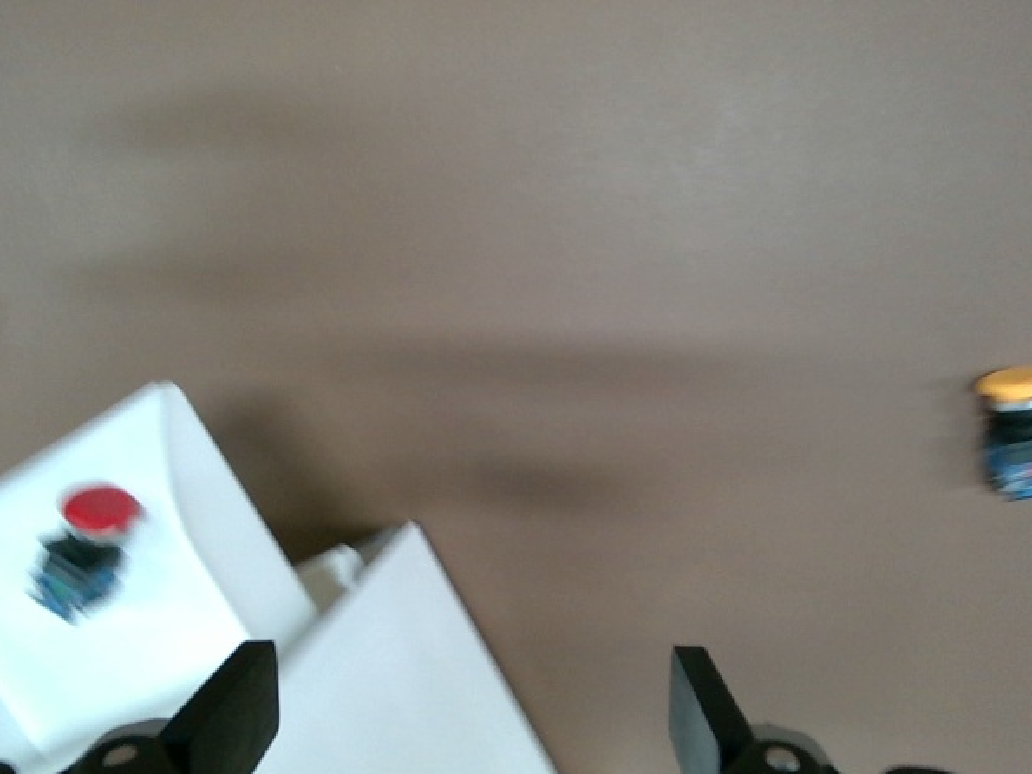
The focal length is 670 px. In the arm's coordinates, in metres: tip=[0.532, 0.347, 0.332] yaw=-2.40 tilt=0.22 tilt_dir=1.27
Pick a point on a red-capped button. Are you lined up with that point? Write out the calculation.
Red-capped button: pixel (101, 511)
Spot straight below the gripper: (592, 398)
Offset right in the picture ~ -0.271 m
Offset up in the picture ~ -0.040 m
Picture right, in the arm's axes = (cos(yaw), sin(yaw)) = (cos(-2.40), sin(-2.40)) = (-0.737, -0.675)
Picture up, in the arm's axes = (-sin(yaw), cos(yaw)) = (0.675, -0.737)
Move = offset right * picture right + offset up * picture up = -0.271 * (-0.737, -0.675) + (-0.040) * (0.675, -0.737) = (0.173, 0.212) m
New position = tip + move = (0.532, 0.347) + (0.173, 0.212) = (0.705, 0.559) m
Length of the move = sqrt(0.173**2 + 0.212**2) = 0.274 m
Lined up (within 0.02 m)? 0.274 >= 0.02, so no
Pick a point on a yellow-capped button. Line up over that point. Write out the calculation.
Yellow-capped button: pixel (1024, 382)
Spot straight below the gripper: (592, 398)
Offset right in the picture ~ 0.269 m
Offset up in the picture ~ 0.021 m
Picture right, in the arm's axes = (cos(yaw), sin(yaw)) = (cos(-2.40), sin(-2.40)) = (-0.737, -0.675)
Picture up, in the arm's axes = (-sin(yaw), cos(yaw)) = (0.675, -0.737)
Move = offset right * picture right + offset up * picture up = 0.269 * (-0.737, -0.675) + 0.021 * (0.675, -0.737) = (-0.184, -0.197) m
New position = tip + move = (0.532, 0.347) + (-0.184, -0.197) = (0.348, 0.150) m
Length of the move = sqrt((-0.184)**2 + (-0.197)**2) = 0.270 m
Lined up to begin with (within 0.02 m)? 0.270 >= 0.02, so no
